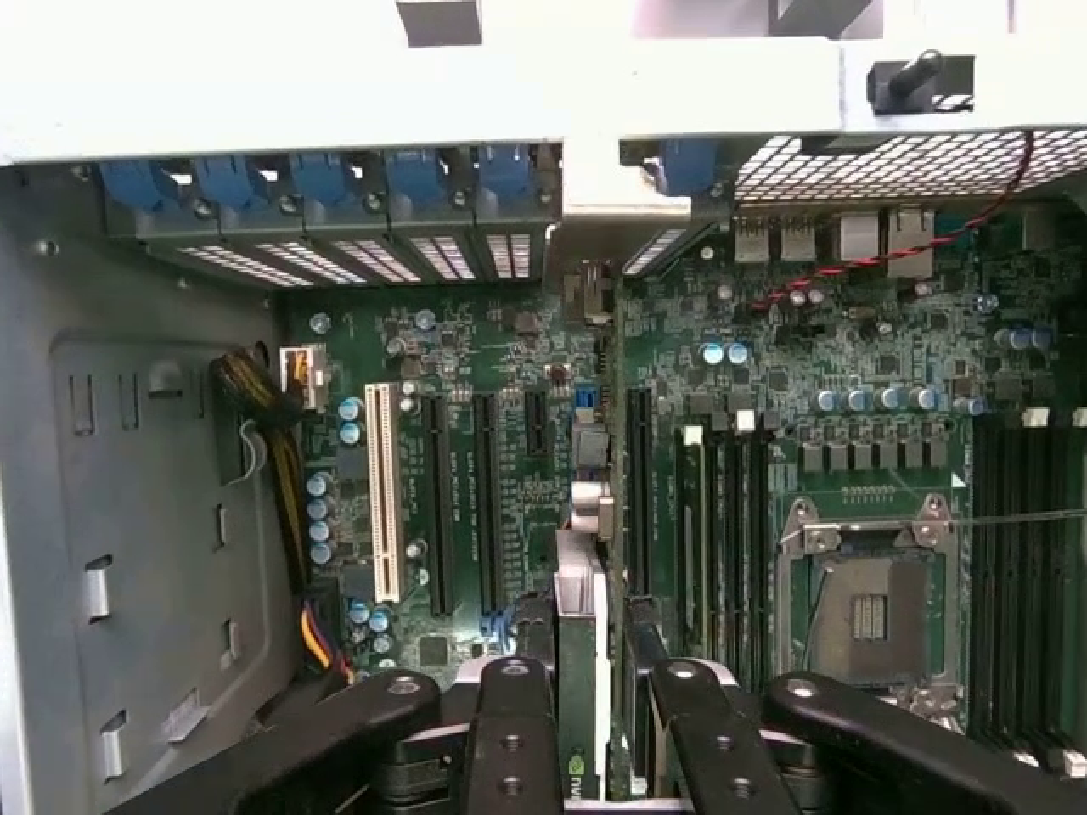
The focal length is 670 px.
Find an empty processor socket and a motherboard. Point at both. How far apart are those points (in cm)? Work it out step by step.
Empty processor socket: at (867, 612), depth ≈ 27.7 cm
Motherboard: at (510, 374), depth ≈ 26.9 cm
Offset across the image ≈ 17.8 cm
Depth offset = 27.7 - 26.9 = 0.8 cm
Straight-line distance = √(offset across the image² + depth offset²) = √(17.8² + 0.8²) = 17.8 cm
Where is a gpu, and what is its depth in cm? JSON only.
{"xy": [578, 620], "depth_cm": 13.6}
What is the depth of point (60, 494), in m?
0.142
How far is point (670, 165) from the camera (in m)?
0.146
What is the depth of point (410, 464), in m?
0.269
